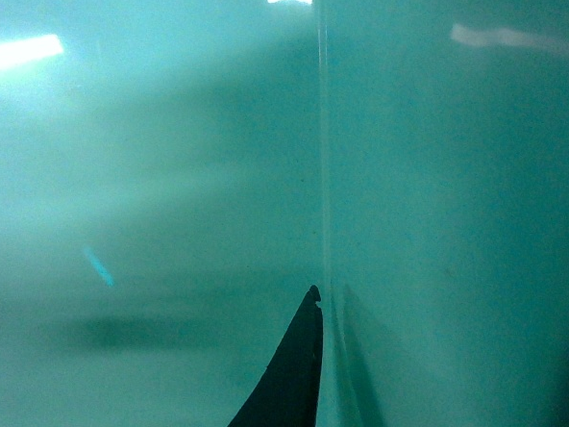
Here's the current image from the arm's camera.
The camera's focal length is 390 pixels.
Query: Which is nearer in depth, point x=167, y=174 or point x=400, y=423?
Result: Point x=400, y=423
Query: Need the camera-distance difference: point x=242, y=72 minus point x=512, y=403. In centimetres, please. Roughly is fine. Spell it out.
Result: Three centimetres
Query: What's the depth of point x=193, y=175 in this frame, in centimetres? Roughly is fine. Spell it out.
Result: Eleven centimetres
